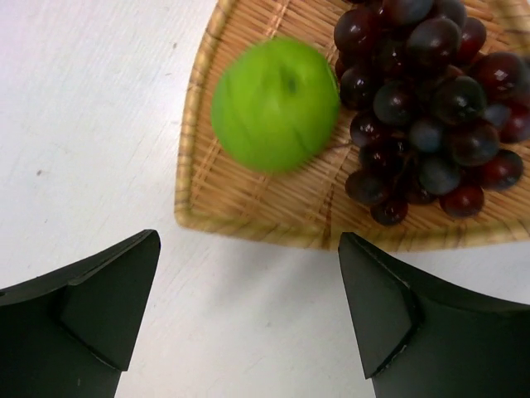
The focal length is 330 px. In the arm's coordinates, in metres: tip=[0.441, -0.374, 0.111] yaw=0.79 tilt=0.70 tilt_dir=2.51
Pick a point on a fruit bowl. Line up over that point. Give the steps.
Fruit bowl: pixel (248, 211)
Where the gripper would land: (263, 208)
Error right in the picture ≈ -0.009 m
Error up in the picture ≈ -0.002 m
Picture right, in the arm's axes = (cos(yaw), sin(yaw)) = (cos(0.79), sin(0.79)) = (0.704, 0.710)
Picture up, in the arm's axes = (-sin(yaw), cos(yaw)) = (-0.710, 0.704)
Move = error right · picture right + error up · picture up = -0.009 · (0.704, 0.710) + (-0.002) · (-0.710, 0.704) = (-0.005, -0.008) m
Target = tip + move = (0.441, -0.374) + (-0.005, -0.008) = (0.436, -0.382) m
Distance to move = √((-0.005)² + (-0.008)²) = 0.009 m
Lined up before moving (within 0.02 m)? 0.009 < 0.02, so yes
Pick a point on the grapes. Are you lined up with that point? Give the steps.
Grapes: pixel (426, 99)
Where the gripper would land: (263, 208)
Error right in the picture ≈ 0.078 m
Error up in the picture ≈ 0.062 m
Picture right, in the arm's axes = (cos(yaw), sin(yaw)) = (cos(0.79), sin(0.79)) = (0.704, 0.710)
Picture up, in the arm's axes = (-sin(yaw), cos(yaw)) = (-0.710, 0.704)
Move = error right · picture right + error up · picture up = 0.078 · (0.704, 0.710) + 0.062 · (-0.710, 0.704) = (0.011, 0.099) m
Target = tip + move = (0.441, -0.374) + (0.011, 0.099) = (0.452, -0.275) m
Distance to move = √(0.011² + 0.099²) = 0.100 m
Lined up (within 0.02 m)? 0.100 ≥ 0.02, so no
